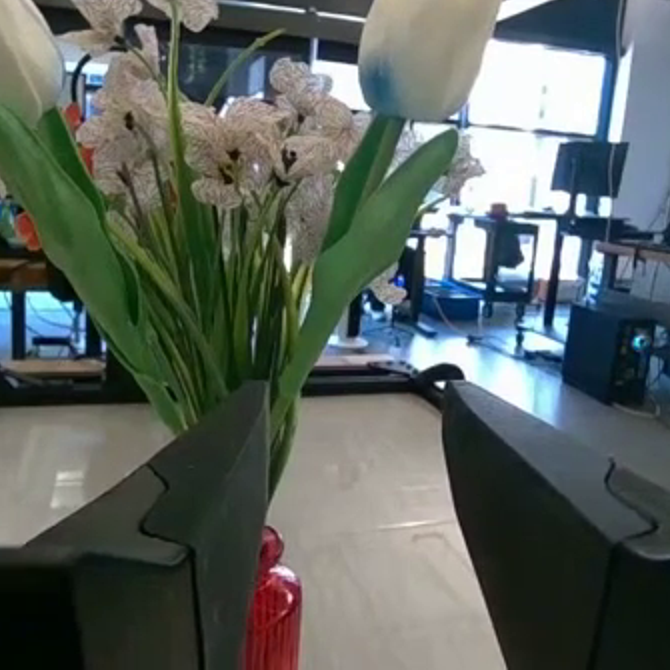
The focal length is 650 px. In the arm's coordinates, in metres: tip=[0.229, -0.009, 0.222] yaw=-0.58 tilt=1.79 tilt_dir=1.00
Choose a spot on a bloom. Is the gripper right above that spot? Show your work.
Bloom: pixel (431, 17)
Spot straight below the gripper: below the image
Offset right in the image ≈ 0.016 m
Offset up in the image ≈ 0.073 m
Image right, in the arm's axes = (cos(yaw), sin(yaw)) = (cos(-0.58), sin(-0.58)) = (0.836, -0.548)
Image up, in the arm's axes = (-sin(yaw), cos(yaw)) = (0.548, 0.836)
Move = offset right × image right + offset up × image up = 0.016 × (0.836, -0.548) + 0.073 × (0.548, 0.836) = (0.053, 0.052) m
Goal = tip + move = (0.229, -0.009) + (0.053, 0.052) = (0.282, 0.043) m
Distance to move = √(0.053² + 0.052²) = 0.074 m
Lined up (within 0.02 m)? 0.074 ≥ 0.02, so no
